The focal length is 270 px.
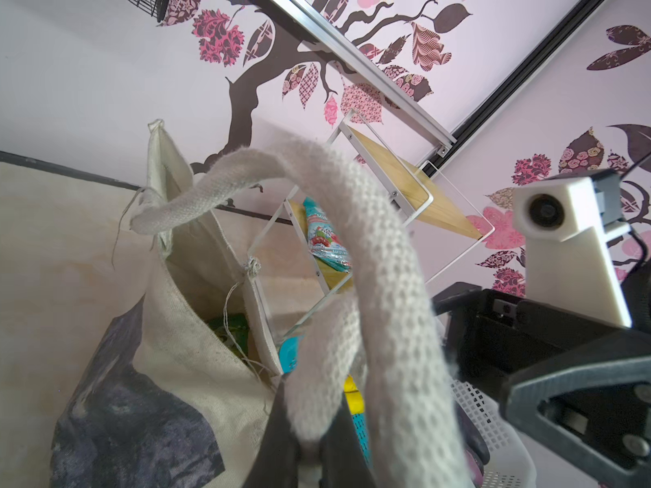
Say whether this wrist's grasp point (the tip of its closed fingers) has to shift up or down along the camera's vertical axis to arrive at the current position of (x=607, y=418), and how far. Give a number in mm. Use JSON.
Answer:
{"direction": "down", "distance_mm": 29}

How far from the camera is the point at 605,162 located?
66.4 centimetres

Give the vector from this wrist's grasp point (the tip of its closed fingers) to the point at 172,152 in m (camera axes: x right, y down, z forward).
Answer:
(-0.080, -0.097, 0.054)

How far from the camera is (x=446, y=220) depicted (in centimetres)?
44.3

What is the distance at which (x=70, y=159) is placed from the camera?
0.463m

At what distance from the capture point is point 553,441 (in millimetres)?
125

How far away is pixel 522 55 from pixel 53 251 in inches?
43.33

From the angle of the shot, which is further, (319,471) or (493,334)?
(493,334)

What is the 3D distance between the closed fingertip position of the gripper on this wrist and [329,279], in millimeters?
351

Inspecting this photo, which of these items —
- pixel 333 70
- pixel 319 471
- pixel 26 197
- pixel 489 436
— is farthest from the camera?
pixel 489 436

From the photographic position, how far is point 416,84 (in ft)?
2.259

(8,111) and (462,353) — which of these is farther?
(8,111)

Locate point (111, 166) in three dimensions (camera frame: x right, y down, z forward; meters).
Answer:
(-0.424, -0.143, 0.503)

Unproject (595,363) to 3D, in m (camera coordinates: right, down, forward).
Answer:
(0.114, 0.047, 0.127)

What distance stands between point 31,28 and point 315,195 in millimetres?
546

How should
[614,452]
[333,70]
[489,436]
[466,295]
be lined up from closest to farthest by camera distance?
[614,452] → [466,295] → [333,70] → [489,436]

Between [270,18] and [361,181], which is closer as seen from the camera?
[361,181]

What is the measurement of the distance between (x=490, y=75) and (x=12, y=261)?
105.7 centimetres

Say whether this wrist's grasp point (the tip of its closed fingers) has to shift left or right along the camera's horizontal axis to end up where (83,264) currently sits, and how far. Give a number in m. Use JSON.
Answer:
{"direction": "left", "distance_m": 0.348}

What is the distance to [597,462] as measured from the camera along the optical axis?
0.128 meters

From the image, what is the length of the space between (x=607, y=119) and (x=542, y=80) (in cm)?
17.9

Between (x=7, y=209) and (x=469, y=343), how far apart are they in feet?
1.928

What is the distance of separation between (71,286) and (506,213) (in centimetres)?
95.3

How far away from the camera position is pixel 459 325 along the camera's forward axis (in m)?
0.217

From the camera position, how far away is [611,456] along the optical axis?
0.134 m

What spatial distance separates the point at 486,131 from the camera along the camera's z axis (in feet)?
2.758

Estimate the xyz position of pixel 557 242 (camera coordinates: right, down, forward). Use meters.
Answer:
(0.143, -0.001, 0.181)
